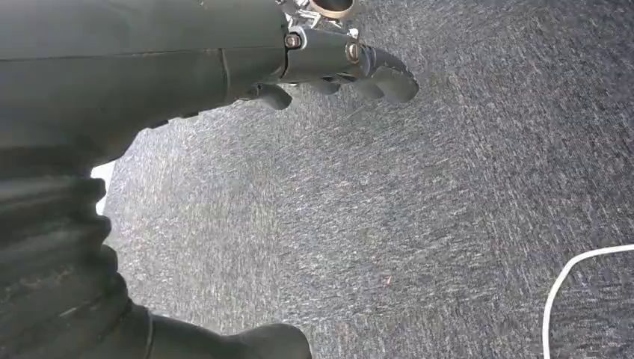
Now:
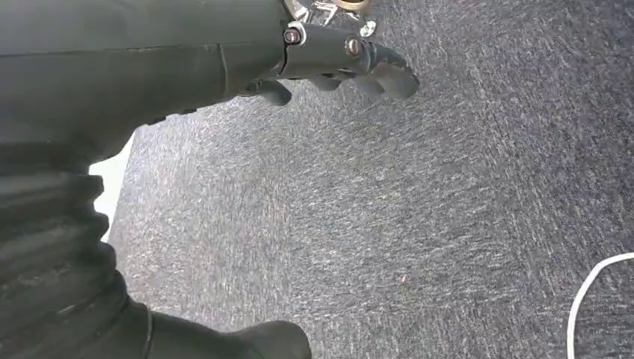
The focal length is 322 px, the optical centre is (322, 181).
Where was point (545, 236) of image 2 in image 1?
[521, 236]
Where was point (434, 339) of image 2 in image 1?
[418, 339]
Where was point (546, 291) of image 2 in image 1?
[522, 288]
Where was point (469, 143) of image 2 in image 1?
[449, 147]
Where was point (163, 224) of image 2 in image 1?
[150, 232]
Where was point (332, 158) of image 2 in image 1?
[318, 163]
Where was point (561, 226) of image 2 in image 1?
[535, 226]
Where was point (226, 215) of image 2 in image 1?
[214, 221]
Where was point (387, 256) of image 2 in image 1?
[373, 258]
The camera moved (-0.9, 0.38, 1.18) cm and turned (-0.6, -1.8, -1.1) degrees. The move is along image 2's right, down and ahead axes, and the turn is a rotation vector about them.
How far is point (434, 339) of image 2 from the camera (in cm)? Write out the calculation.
Same point in image 1: (418, 339)
Lens distortion: small
Corrected for the turn = (418, 339) rotated by (0.6, 1.8, 1.1) degrees = (426, 338)
Disparity in x = 426 - 434 = -8 px, too small to triangulate
Depth: about 49.4 cm
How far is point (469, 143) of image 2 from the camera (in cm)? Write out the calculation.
Same point in image 1: (449, 147)
Lens distortion: small
Corrected for the turn = (449, 147) rotated by (0.6, 1.8, 1.1) degrees = (462, 146)
Disparity in x = 462 - 469 = -7 px, too small to triangulate
Depth: about 55.0 cm
